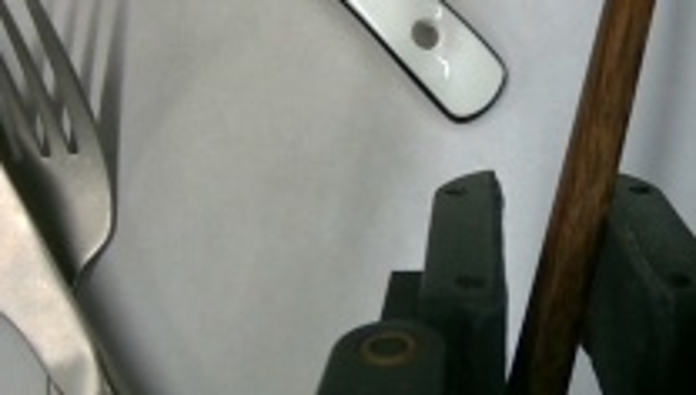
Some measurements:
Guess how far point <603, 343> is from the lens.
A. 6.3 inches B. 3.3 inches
B
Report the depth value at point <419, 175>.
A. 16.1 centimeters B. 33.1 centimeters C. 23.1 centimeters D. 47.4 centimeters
A
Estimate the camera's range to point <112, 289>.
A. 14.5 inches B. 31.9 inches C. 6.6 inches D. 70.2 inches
C
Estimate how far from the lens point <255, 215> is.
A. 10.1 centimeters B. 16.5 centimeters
B
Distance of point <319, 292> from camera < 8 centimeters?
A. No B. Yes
A
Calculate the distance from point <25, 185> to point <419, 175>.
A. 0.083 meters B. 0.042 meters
A
